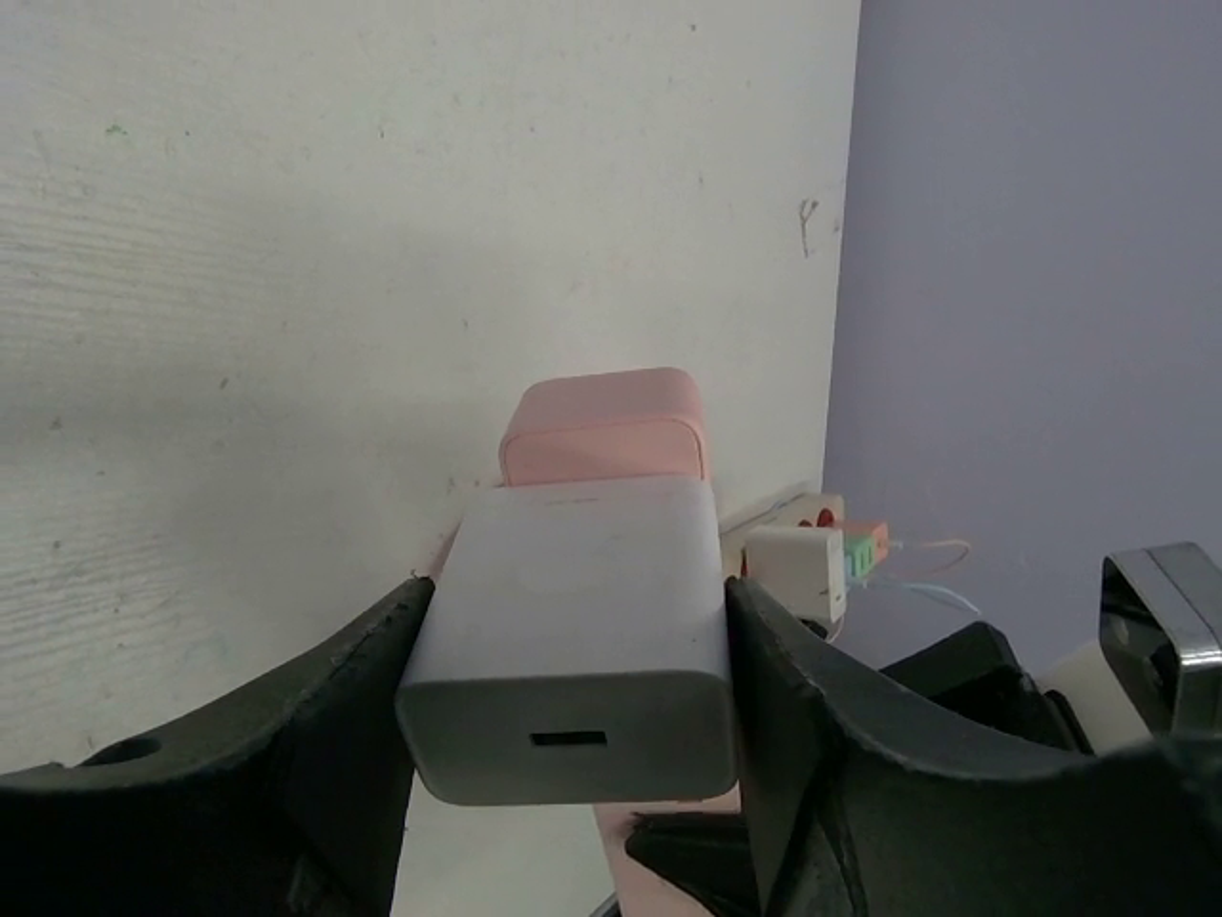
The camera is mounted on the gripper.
<question>If both were identical tools, which would look smaller to this wrist camera, the white plug at (x=795, y=562) or the white charger at (x=566, y=679)?</question>
<answer>the white plug</answer>
<question>Considering only the white charger at (x=566, y=679) and the white plug at (x=795, y=562), is the white charger at (x=566, y=679) in the foreground or the background?</question>
<answer>the foreground</answer>
<question>If the image is turned a quarter turn clockwise, does the white plug at (x=795, y=562) end up lower or higher than the white charger at (x=566, y=679)?</question>
<answer>lower</answer>
<question>Suppose a pointer is wrongly resting on the white charger at (x=566, y=679) instead of the white plug at (x=795, y=562). To fix it, should it slide right or left in the picture?</question>
<answer>right</answer>
